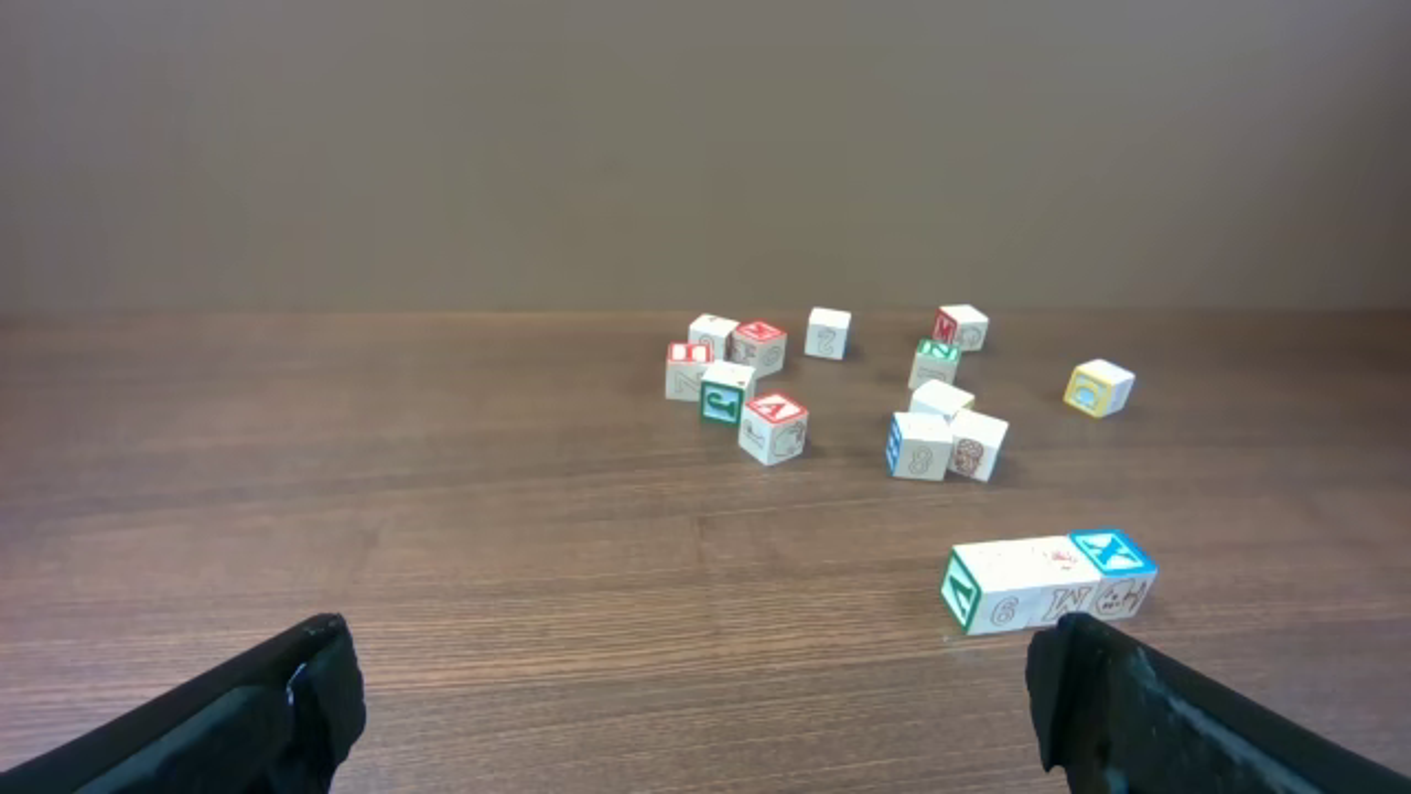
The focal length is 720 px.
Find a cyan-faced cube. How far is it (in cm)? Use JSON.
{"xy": [1099, 384], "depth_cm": 50.5}
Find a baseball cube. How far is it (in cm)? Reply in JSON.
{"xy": [918, 440], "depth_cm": 41.3}
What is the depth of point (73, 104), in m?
0.489
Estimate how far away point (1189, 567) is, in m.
0.376
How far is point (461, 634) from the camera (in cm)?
30.6
